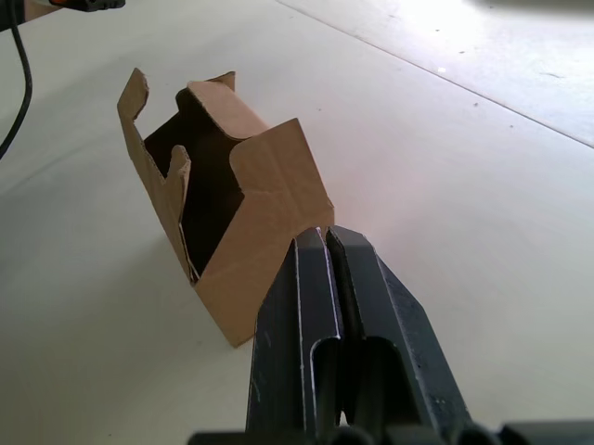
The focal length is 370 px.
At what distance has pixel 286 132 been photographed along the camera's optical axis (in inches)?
5.17

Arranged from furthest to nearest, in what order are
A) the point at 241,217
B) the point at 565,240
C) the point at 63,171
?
the point at 63,171, the point at 565,240, the point at 241,217

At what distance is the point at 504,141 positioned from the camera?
237mm

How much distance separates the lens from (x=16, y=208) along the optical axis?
0.28 m

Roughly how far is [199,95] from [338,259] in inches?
4.78

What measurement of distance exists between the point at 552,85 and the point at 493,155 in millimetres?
88

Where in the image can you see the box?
(224, 217)

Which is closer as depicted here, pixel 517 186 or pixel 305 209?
pixel 305 209

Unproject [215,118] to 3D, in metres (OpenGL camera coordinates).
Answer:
(-0.033, 0.042, -0.146)

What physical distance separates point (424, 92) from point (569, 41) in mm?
129

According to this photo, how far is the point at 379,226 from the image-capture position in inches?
8.37

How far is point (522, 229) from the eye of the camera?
0.632 ft

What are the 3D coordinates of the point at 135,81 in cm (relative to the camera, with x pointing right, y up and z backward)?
(-7.3, 6.4, -16.5)

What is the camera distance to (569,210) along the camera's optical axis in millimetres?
192

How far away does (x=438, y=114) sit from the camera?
0.878 ft

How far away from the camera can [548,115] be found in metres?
0.24

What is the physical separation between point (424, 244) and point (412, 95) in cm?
14.5

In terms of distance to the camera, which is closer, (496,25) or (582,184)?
(582,184)
